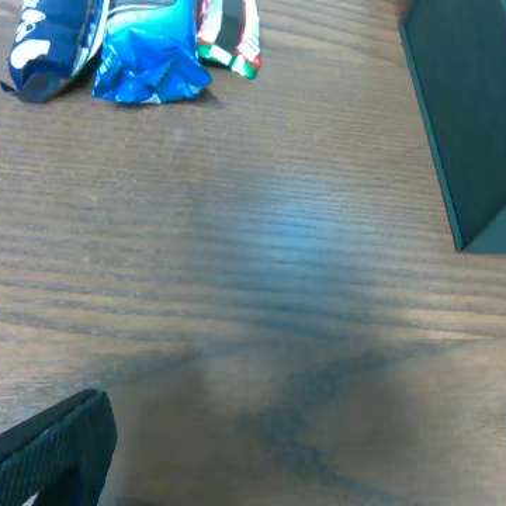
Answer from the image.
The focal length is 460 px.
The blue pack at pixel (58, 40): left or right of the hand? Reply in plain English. Should be left.
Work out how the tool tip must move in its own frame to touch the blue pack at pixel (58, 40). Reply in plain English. It's 118 mm left, 69 mm up and 156 mm forward.
